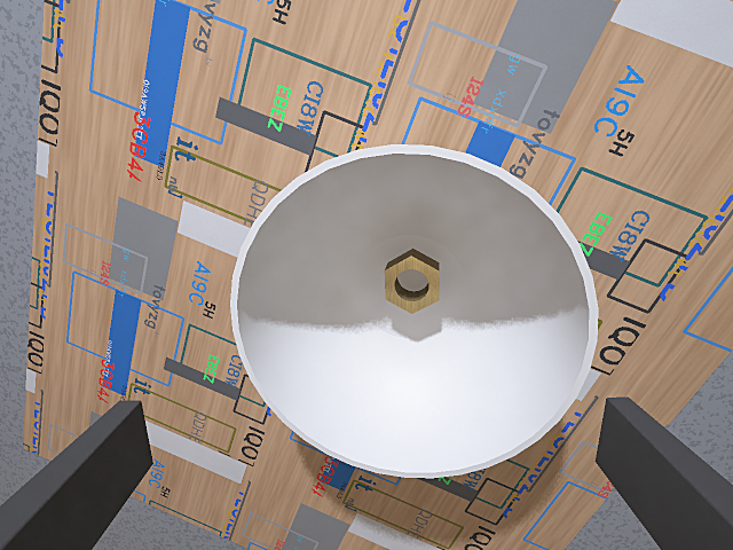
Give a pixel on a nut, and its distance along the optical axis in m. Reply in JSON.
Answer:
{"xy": [408, 296], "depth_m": 0.199}

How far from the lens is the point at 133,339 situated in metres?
0.253

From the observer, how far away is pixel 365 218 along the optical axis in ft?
0.632

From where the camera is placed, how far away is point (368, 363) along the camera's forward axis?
0.216 metres

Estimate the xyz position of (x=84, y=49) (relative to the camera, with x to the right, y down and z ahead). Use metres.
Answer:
(-0.140, -0.112, 0.199)

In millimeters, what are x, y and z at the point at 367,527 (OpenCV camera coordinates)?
(0, 170, 271)

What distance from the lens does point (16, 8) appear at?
199mm

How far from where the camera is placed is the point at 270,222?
0.521 ft

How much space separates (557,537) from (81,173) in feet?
1.151

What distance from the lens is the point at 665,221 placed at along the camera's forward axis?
0.179 meters

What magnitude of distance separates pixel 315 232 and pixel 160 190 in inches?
3.75

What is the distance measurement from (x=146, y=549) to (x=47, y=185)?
28.6 centimetres

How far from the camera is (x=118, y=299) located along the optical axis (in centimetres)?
24.5

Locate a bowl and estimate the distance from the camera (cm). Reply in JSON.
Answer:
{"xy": [435, 359], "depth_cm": 21.3}

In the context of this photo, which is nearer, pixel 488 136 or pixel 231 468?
pixel 488 136

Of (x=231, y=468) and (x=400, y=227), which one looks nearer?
(x=400, y=227)

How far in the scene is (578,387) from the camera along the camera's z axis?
0.502 feet

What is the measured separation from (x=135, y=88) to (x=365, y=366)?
0.602 feet

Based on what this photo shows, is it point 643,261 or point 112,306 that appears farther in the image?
point 112,306
